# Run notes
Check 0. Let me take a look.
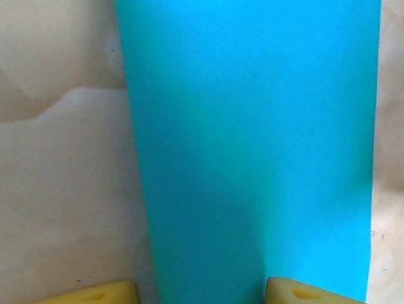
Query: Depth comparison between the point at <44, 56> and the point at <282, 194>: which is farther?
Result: point at <282, 194>
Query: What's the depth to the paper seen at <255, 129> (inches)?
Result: 3.7
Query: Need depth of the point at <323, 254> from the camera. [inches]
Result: 4.7
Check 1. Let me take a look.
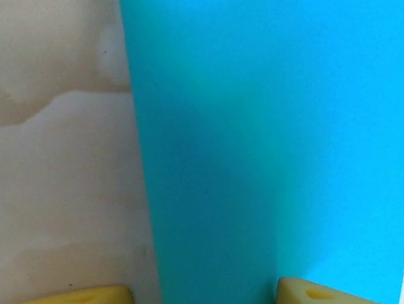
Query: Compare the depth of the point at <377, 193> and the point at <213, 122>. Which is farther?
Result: point at <377, 193>
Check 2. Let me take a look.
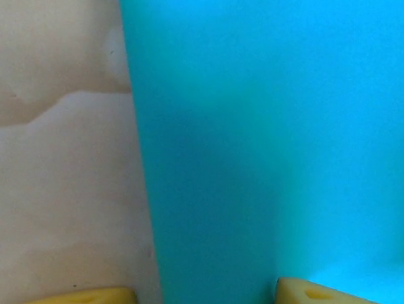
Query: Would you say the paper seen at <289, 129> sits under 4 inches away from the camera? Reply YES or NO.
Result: YES.
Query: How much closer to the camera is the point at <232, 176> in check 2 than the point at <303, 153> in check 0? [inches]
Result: 1.0
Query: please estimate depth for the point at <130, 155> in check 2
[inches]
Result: 2.8
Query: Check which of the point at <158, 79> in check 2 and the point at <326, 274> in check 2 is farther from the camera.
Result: point at <326, 274> in check 2
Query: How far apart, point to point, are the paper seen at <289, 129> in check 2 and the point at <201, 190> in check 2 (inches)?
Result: 1.0
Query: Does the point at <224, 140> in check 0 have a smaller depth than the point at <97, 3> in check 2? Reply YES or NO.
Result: NO.
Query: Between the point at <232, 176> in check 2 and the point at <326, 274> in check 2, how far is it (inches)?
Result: 1.8
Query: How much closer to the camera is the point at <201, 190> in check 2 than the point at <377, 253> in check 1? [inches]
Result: 1.2
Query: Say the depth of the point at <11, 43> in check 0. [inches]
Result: 2.6
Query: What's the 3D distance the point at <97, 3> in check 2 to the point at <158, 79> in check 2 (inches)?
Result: 0.7
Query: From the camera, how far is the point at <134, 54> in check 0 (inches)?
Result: 3.0
